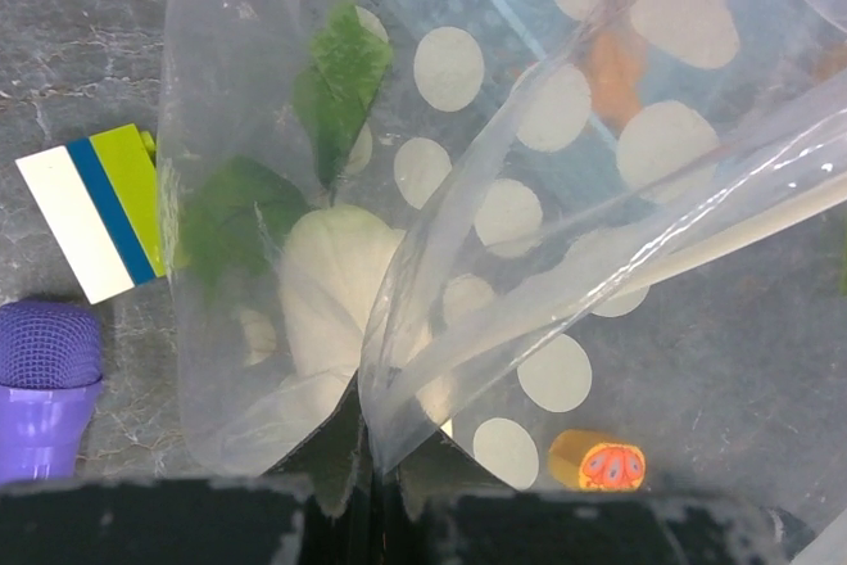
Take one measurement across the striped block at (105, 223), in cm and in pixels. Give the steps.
Real size ≈ 6.4 cm
Opposite edges: (80, 141), (126, 289)
Apparent size = √((126 − 80)² + (289 − 141)²) = 155 px
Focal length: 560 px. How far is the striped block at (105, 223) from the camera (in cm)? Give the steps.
Distance = focal length × real size / apparent size = 560 × 6.4 / 155 = 23.1 cm
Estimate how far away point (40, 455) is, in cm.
22.4
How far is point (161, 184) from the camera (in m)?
0.254
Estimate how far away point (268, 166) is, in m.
0.295
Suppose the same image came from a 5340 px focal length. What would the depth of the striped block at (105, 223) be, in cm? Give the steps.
Distance = focal length × real size / apparent size = 5340 × 6.4 / 155 = 220.5 cm
